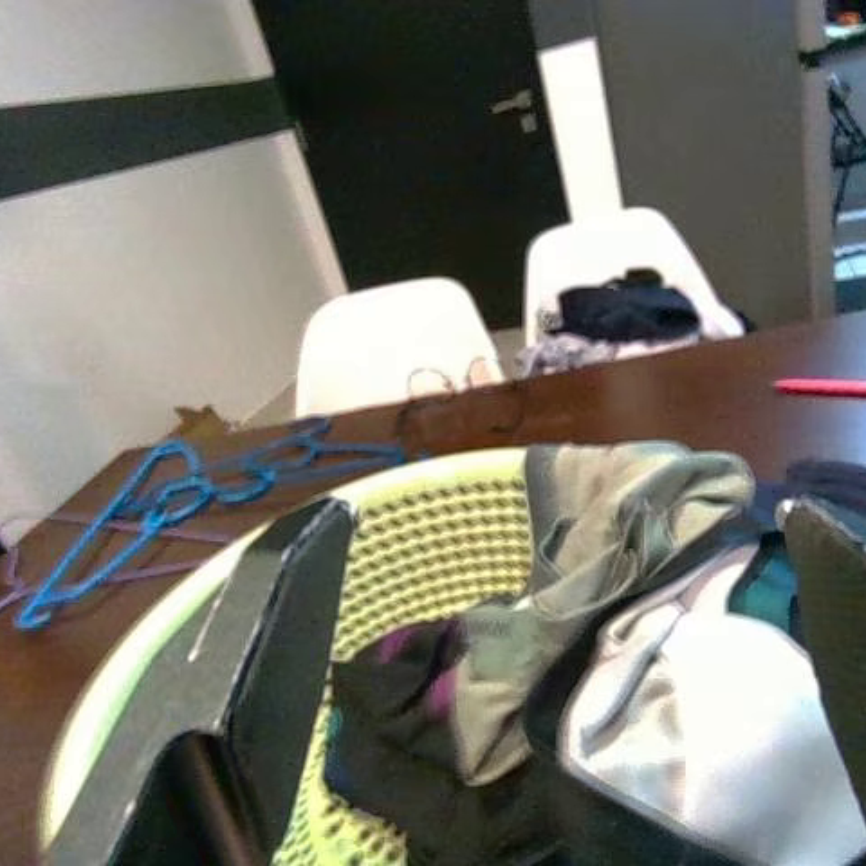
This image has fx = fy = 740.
Question: To centre the cloth near column 695, row 717 in view, should the wrist camera pan right or left?
Answer: Right.

Question: Panning which way, right or left, would bring the grey-green garment near column 614, row 509 through the centre of the view before it exits?
Answer: Right.

